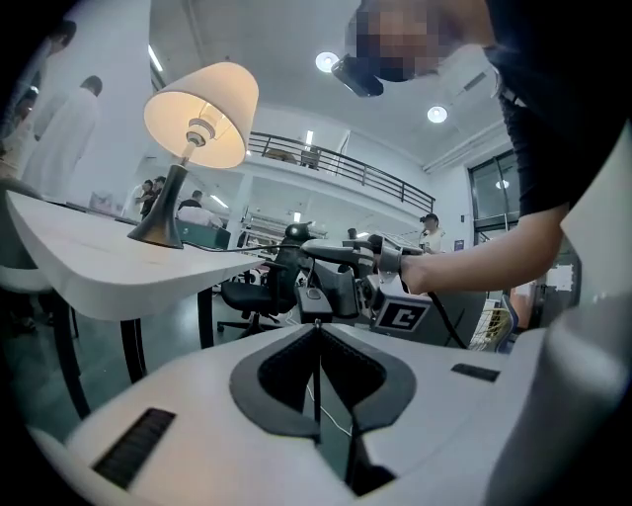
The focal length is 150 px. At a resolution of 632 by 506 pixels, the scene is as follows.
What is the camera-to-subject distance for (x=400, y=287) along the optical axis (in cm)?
15.6

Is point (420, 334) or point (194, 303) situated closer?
point (420, 334)

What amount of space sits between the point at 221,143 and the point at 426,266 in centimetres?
42.4

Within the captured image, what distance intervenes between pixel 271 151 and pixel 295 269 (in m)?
3.55

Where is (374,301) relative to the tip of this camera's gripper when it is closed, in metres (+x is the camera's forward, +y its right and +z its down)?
(0.053, 0.061, 0.004)

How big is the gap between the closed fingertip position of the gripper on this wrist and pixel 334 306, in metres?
0.10

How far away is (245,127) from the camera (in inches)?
7.79

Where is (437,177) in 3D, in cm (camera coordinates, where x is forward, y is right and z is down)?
(388.4, 410.2, -252.7)

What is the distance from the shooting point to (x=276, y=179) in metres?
2.98

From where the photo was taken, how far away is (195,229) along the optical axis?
17.78 inches

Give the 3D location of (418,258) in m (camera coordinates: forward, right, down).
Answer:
(0.189, 0.146, 0.008)

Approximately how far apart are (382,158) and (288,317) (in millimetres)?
4760

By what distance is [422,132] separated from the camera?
3.55m

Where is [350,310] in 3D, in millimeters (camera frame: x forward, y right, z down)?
(189, 46, 77)

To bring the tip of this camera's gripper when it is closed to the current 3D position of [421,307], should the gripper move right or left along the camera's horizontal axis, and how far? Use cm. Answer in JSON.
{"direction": "right", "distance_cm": 10.9}

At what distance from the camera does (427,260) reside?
181mm

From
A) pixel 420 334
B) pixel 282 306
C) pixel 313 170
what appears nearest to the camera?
pixel 420 334

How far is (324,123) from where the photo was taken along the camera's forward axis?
4.09 meters

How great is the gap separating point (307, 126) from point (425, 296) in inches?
244.10

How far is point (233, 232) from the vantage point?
9.137ft

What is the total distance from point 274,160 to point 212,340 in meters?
3.40

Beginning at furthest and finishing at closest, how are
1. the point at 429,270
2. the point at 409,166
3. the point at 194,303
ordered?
1. the point at 409,166
2. the point at 194,303
3. the point at 429,270

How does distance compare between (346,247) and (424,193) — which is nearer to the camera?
(346,247)

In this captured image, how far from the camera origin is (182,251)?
7.31 inches

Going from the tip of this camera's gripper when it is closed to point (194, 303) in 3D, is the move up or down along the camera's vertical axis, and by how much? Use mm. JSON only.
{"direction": "down", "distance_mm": 534}

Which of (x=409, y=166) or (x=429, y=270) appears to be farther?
(x=409, y=166)

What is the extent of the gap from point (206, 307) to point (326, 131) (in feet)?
19.97
